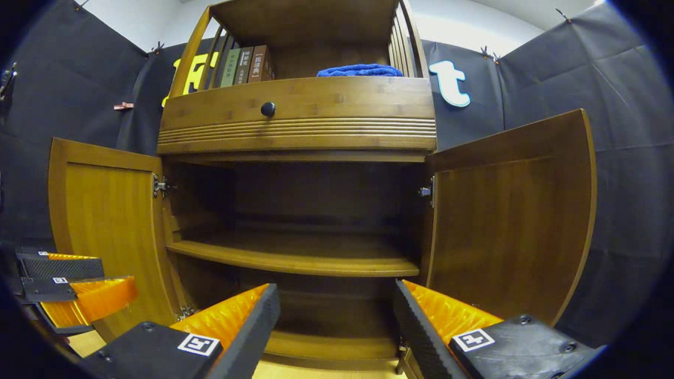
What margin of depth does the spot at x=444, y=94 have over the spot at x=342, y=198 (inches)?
around 8.5 inches

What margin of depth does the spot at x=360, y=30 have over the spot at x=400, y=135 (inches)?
around 11.4 inches

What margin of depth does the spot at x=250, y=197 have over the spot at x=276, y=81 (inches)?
around 13.4 inches

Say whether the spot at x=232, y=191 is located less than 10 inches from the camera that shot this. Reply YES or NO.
NO

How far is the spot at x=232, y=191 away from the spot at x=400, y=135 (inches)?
around 22.5 inches

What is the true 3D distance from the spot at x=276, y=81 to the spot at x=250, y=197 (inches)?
around 17.9 inches

